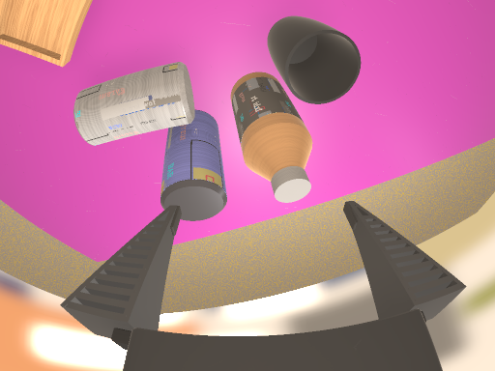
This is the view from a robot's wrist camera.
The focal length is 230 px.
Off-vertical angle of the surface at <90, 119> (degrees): 67 deg
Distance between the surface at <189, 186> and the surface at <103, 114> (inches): 4.4in
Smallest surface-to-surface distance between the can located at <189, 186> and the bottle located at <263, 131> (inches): 1.1in
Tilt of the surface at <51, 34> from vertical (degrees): 90 deg
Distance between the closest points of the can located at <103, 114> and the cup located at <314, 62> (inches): 3.3in
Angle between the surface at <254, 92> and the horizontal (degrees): 90 deg
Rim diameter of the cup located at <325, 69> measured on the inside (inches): 2.6in
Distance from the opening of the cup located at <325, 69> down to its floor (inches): 3.2in
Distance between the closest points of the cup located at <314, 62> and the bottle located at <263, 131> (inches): 0.5in
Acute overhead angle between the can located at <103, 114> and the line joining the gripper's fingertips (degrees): 3 deg
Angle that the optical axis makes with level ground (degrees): 38 deg
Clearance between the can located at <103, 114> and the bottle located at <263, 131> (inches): 1.7in
